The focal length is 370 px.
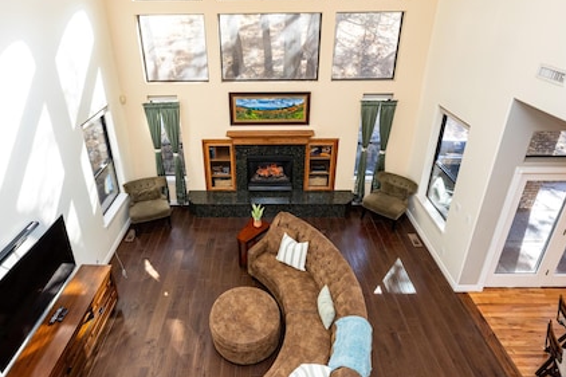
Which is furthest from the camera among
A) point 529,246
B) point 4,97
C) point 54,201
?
point 529,246

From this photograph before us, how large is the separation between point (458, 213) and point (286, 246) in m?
2.57

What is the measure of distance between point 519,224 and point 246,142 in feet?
14.7

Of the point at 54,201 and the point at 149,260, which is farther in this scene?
the point at 149,260

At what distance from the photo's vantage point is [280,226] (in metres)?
5.71

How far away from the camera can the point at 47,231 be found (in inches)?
160

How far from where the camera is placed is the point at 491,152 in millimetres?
4778

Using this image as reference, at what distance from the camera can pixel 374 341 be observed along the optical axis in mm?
5006

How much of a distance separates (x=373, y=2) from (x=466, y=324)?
5.05 m

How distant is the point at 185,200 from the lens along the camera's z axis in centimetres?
753

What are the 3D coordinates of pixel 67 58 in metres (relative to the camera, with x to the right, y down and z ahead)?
(-2.88, -1.74, 4.60)

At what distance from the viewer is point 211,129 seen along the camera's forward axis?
694cm

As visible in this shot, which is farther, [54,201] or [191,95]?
[191,95]

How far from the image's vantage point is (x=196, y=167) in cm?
730

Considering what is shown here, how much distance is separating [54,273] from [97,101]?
8.92 ft

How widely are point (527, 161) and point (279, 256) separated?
11.4 feet

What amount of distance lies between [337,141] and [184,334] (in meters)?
4.32

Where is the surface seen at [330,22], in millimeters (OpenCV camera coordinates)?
(795, -2848, 6136)

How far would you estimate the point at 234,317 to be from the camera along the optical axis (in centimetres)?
467

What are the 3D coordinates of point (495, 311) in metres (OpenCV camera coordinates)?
(2.93, 1.69, 5.51)

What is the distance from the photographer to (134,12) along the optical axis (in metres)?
5.86

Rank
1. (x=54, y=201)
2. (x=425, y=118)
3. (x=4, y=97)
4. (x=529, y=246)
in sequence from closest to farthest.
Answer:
(x=4, y=97) < (x=54, y=201) < (x=529, y=246) < (x=425, y=118)

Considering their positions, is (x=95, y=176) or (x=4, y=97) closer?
(x=4, y=97)
